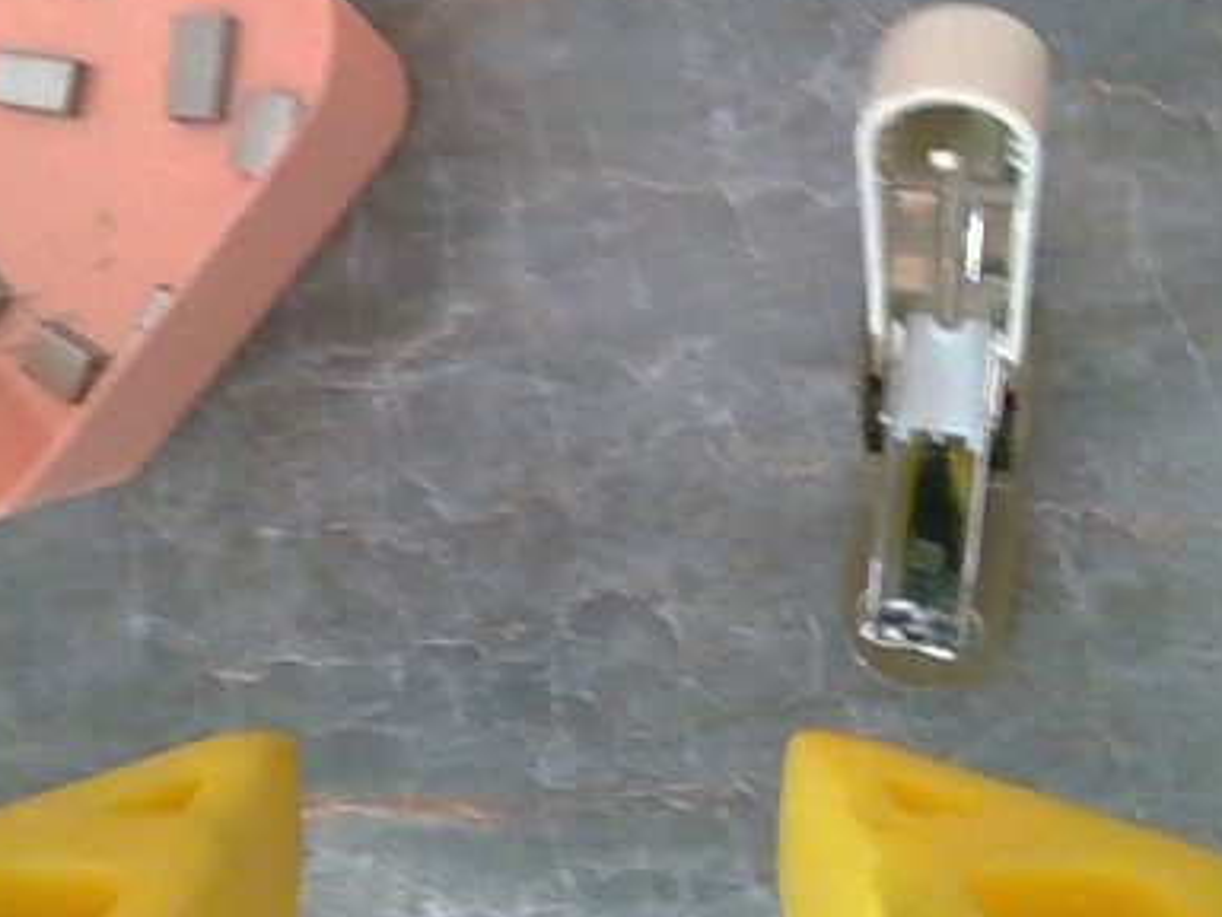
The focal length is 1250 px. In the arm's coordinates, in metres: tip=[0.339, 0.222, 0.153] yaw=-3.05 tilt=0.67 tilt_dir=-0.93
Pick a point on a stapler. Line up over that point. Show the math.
Stapler: pixel (949, 367)
Going straight down, the gripper lands at: (836, 601)
Offset right in the picture ≈ 0.022 m
Offset up in the picture ≈ 0.039 m
Picture right, in the arm's axes = (cos(yaw), sin(yaw)) = (cos(-3.05), sin(-3.05)) = (-0.996, -0.091)
Picture up, in the arm's axes = (-sin(yaw), cos(yaw)) = (0.091, -0.996)
Move = offset right × picture right + offset up × picture up = 0.022 × (-0.996, -0.091) + 0.039 × (0.091, -0.996) = (-0.018, -0.041) m
New position = tip + move = (0.339, 0.222) + (-0.018, -0.041) = (0.321, 0.181) m
Length of the move = √((-0.018)² + (-0.041)²) = 0.045 m
Lined up before the move (within 0.02 m)? 0.045 ≥ 0.02, so no
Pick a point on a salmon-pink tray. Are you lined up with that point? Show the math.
Salmon-pink tray: pixel (272, 256)
Going straight down, the gripper lands at: (836, 601)
Offset right in the picture ≈ -0.102 m
Offset up in the picture ≈ 0.064 m
Picture right, in the arm's axes = (cos(yaw), sin(yaw)) = (cos(-3.05), sin(-3.05)) = (-0.996, -0.091)
Picture up, in the arm's axes = (-sin(yaw), cos(yaw)) = (0.091, -0.996)
Move = offset right × picture right + offset up × picture up = -0.102 × (-0.996, -0.091) + 0.064 × (0.091, -0.996) = (0.107, -0.054) m
New position = tip + move = (0.339, 0.222) + (0.107, -0.054) = (0.446, 0.168) m
Length of the move = √(0.107² + (-0.054)²) = 0.120 m
Lined up (within 0.02 m)? 0.120 ≥ 0.02, so no
